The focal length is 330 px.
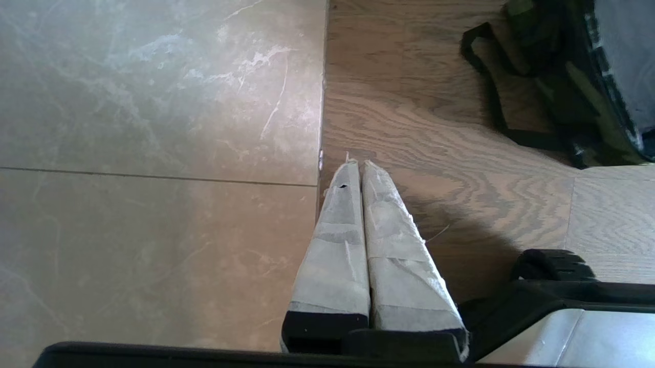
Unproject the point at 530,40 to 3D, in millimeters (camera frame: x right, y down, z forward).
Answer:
(286, -215, 477)

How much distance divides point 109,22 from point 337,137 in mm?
435

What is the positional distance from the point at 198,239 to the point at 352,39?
432 millimetres

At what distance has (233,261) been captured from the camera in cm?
56.9

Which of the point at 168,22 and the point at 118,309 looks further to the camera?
the point at 118,309

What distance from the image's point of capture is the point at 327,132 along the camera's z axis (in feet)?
1.826

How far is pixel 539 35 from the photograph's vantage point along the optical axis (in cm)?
45.4

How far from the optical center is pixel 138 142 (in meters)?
0.559

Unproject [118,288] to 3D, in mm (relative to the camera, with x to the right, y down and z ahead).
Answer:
(-390, 183, 580)

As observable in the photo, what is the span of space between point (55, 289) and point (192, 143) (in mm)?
380

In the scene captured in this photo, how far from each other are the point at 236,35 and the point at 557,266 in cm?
61.0

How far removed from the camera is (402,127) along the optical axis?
553mm

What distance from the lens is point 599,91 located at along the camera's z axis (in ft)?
1.308

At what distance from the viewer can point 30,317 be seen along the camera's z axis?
23.57 inches

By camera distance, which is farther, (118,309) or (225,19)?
(118,309)

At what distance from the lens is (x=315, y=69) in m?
0.547

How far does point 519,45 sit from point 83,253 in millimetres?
822

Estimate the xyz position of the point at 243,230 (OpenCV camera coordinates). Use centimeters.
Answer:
(-15.8, 7.6, 56.6)

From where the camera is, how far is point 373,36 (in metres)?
0.541

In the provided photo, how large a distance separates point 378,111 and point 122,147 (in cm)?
44.8
